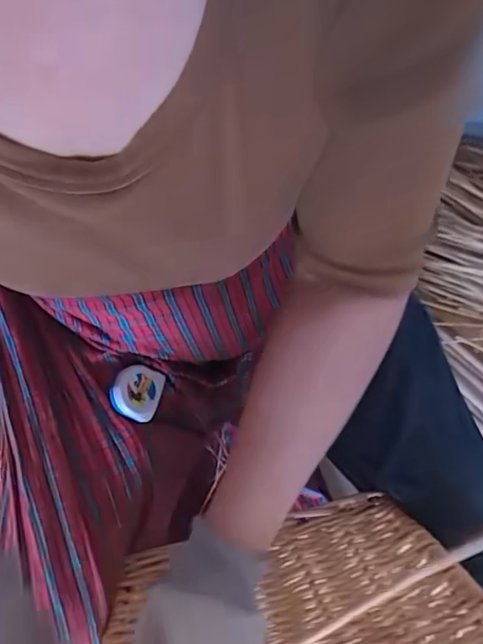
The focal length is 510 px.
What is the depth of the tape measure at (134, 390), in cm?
51.7
